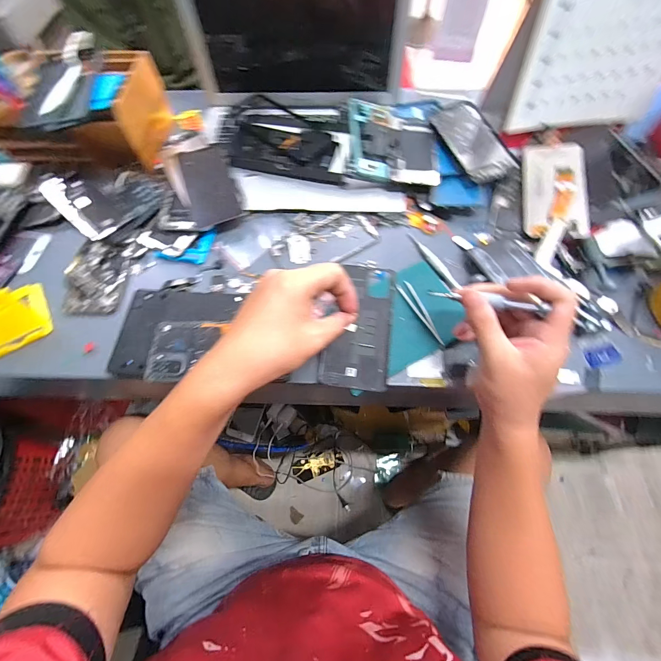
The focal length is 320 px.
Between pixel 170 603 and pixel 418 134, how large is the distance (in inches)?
30.55

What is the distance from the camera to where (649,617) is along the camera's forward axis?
810 millimetres

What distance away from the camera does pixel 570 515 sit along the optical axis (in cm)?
92.4

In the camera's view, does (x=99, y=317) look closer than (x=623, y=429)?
Yes

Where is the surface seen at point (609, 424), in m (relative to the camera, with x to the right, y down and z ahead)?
(0.601, 0.202, 0.690)

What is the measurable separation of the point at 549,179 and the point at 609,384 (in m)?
0.280

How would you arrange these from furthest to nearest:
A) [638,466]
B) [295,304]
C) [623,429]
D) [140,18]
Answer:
[638,466], [140,18], [623,429], [295,304]

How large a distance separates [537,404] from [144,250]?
503 millimetres

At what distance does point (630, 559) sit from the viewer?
0.860m

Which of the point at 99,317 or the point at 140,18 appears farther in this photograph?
the point at 140,18

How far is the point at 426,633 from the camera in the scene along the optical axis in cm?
29.7

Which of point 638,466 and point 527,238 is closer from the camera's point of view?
point 527,238

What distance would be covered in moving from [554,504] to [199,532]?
0.990 m

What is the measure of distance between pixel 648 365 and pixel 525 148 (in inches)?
13.49

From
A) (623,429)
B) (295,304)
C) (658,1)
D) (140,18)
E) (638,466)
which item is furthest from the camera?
(638,466)

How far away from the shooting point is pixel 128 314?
0.396 m

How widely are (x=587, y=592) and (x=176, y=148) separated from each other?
137.5 centimetres

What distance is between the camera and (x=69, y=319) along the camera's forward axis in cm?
40.5

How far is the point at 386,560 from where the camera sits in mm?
496

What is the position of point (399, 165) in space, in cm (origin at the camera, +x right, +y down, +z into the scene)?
(10.1, -24.1, 46.8)

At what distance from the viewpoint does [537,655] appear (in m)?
0.285

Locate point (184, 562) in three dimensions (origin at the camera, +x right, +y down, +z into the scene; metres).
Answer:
(-0.216, 0.342, 0.473)

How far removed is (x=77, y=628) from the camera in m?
0.226
